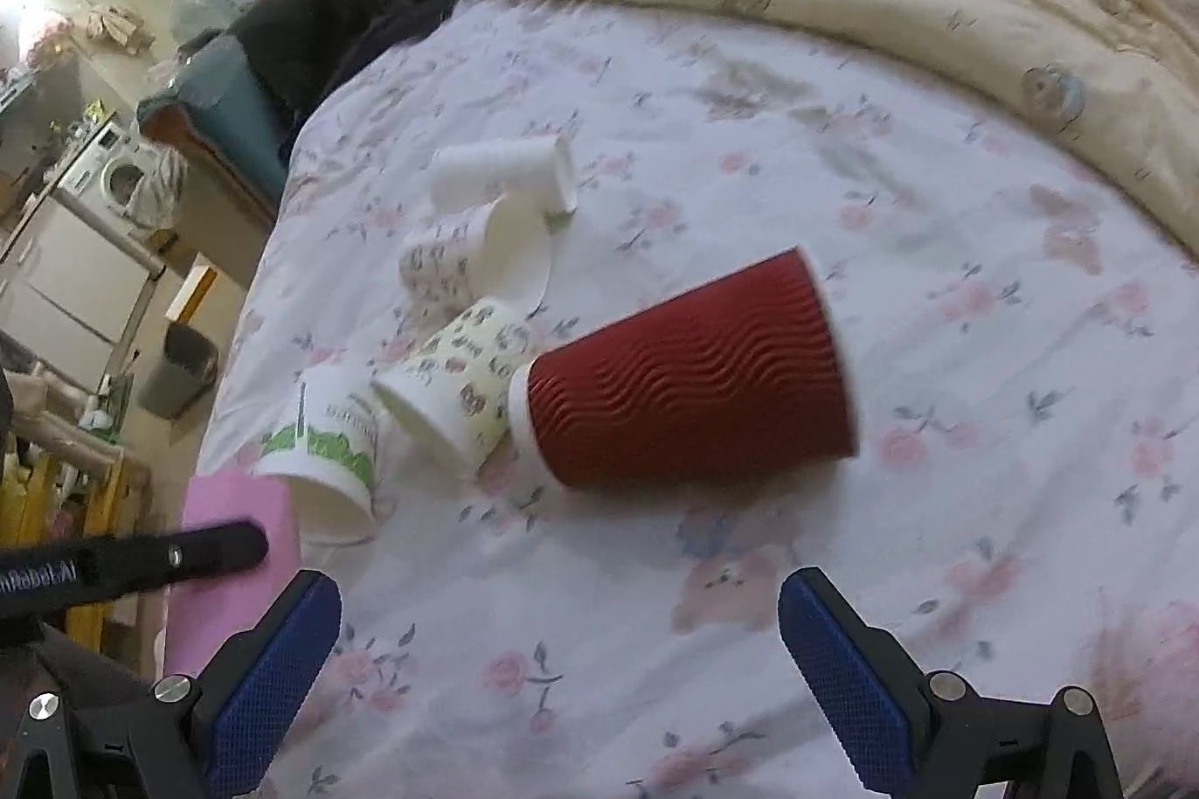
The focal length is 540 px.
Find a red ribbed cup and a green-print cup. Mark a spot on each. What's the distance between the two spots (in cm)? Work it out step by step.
Red ribbed cup: pixel (723, 382), depth ≈ 17.4 cm
Green-print cup: pixel (320, 445), depth ≈ 24.6 cm
Offset in the image plane ≈ 17.4 cm
Depth offset = 24.6 − 17.4 = 7.2 cm
Total distance = √(offset in the image plane² + depth offset²) = √(17.4² + 7.2²) = 18.8 cm
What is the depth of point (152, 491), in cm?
128.4
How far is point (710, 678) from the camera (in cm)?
18.3
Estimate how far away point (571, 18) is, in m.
0.499
